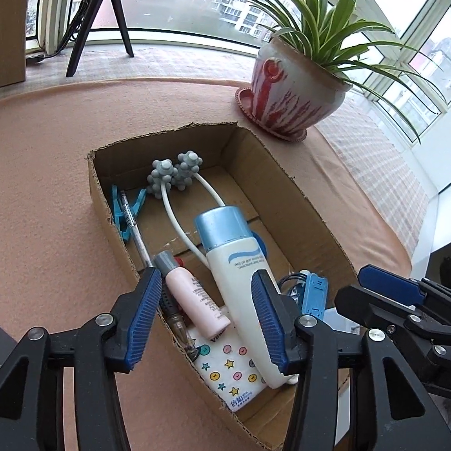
the small pale pink bottle at (197, 304) width (real):
0.8in
sensor-to-box at (249, 180) distance:
10.2in
